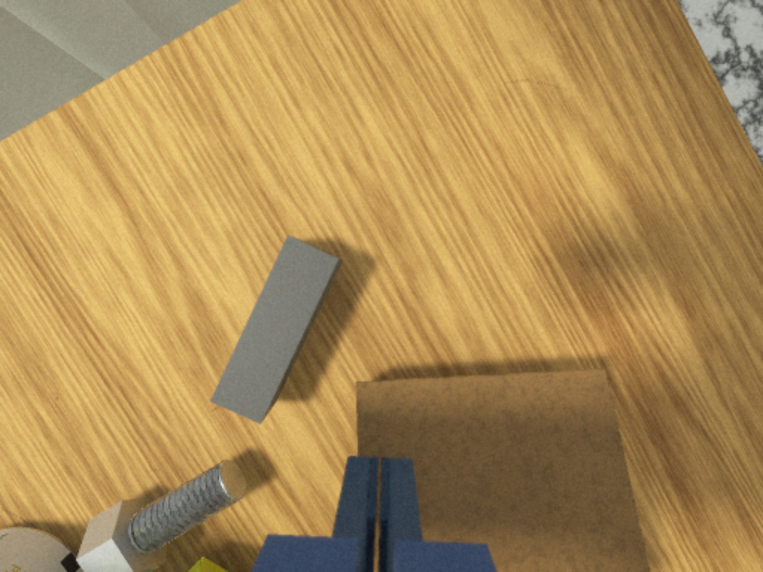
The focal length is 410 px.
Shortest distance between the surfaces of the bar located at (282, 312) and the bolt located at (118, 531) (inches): 1
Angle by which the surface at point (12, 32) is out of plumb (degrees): 0
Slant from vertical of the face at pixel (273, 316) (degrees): 90
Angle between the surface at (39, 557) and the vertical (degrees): 0
